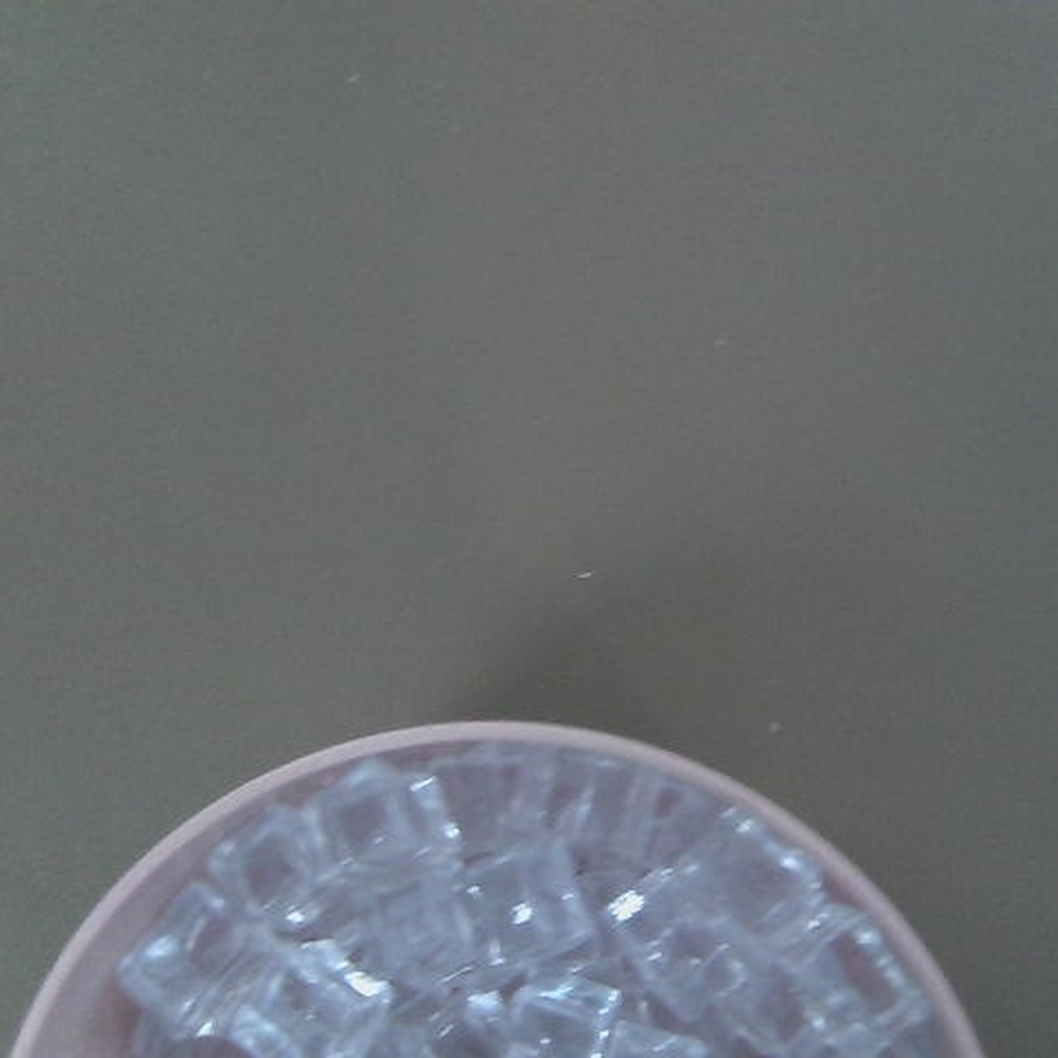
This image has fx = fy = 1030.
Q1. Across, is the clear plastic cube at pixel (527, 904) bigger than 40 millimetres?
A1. no

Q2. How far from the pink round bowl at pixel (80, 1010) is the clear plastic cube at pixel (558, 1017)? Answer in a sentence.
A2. The vector from the clear plastic cube at pixel (558, 1017) to the pink round bowl at pixel (80, 1010) has a length of 101 millimetres.

